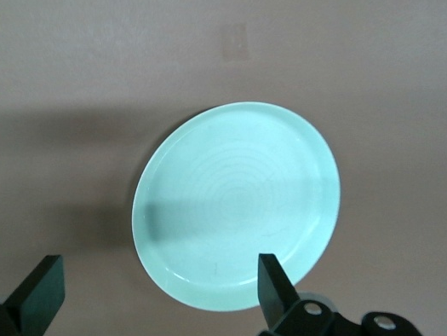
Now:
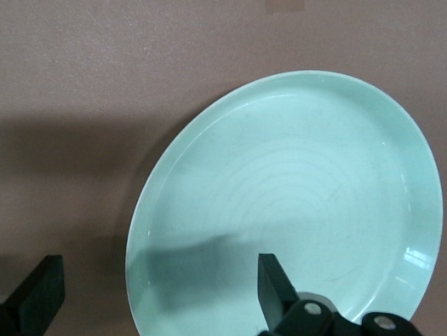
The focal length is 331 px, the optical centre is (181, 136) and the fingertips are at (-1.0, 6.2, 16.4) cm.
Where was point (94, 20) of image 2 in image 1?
[113, 70]
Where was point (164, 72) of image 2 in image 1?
[157, 100]
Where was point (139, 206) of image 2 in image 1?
[141, 181]
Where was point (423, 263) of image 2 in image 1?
[328, 226]
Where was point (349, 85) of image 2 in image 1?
[278, 111]
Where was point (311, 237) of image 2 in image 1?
[253, 206]
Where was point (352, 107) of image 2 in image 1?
[280, 123]
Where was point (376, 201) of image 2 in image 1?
[298, 184]
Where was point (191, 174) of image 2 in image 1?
[173, 163]
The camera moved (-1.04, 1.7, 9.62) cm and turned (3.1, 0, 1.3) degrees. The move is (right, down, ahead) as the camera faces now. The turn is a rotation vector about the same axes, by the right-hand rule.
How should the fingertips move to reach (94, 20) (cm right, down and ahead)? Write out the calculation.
Same point in image 1: (113, 70)
Lens distortion: small
Corrected for the turn = (113, 70) rotated by (-3.1, 0, -1.3) degrees = (112, 90)
Parallax in y = 90 - 20 = 70 px
Pixels from centre = 90 - 136 = -46 px
Depth = (focal length * move down - pixels from centre * move ahead) / parallax = (331 * 1.7 - (-46) * 9.62) / 70 = (562.7 - (-442.52)) / 70 = 1005.22 / 70 = 14.4 cm
Right of the camera = (x - centre x) * depth / focal length = (94 - 181) * 14.4 / 331 = -3.8 cm
Down from the camera = (y - centre y) * depth / focal length = (20 - 136) * 14.4 / 331 = -5.0 cm
Offset = (right, down, depth) - fingertips = (-3.8, -5.0, 14.4) - (-1.0, 6.2, 16.4) = (-2.8, -11.2, -2.0) cm
Between the fingers? no
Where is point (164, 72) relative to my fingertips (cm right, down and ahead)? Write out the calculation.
Same point in image 1: (157, 100)
Lens distortion: small
Corrected for the turn = (157, 100) rotated by (-3.1, 0, -1.3) degrees = (157, 119)
Parallax in y = 119 - 72 = 47 px
Pixels from centre = 119 - 136 = -17 px
Depth = (focal length * move down - pixels from centre * move ahead) / parallax = (331 * 1.7 - (-17) * 9.62) / 47 = (562.7 - (-163.54)) / 47 = 726.24 / 47 = 15.5 cm
Right of the camera = (x - centre x) * depth / focal length = (164 - 181) * 15.5 / 331 = -0.8 cm
Down from the camera = (y - centre y) * depth / focal length = (72 - 136) * 15.5 / 331 = -3.0 cm
Offset = (right, down, depth) - fingertips = (-0.8, -3.0, 15.5) - (-1.0, 6.2, 16.4) = (0.2, -9.2, -0.9) cm
Between the fingers? no
